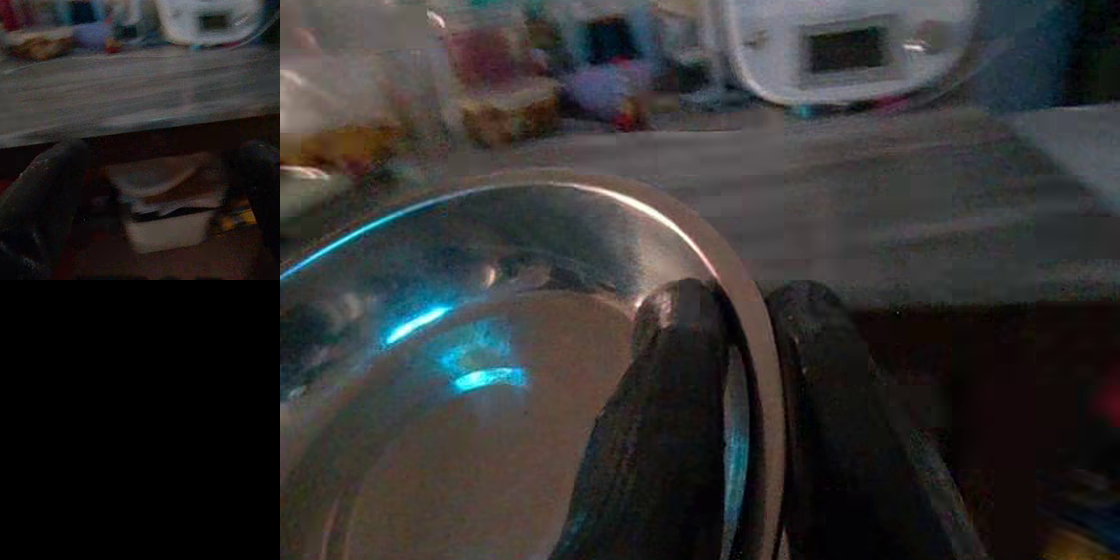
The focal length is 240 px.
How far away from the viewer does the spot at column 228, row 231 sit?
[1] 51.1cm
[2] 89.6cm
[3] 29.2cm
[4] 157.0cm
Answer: 2
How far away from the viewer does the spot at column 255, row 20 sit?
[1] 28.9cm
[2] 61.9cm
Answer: 2
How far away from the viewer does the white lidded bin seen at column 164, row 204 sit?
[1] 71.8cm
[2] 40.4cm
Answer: 1
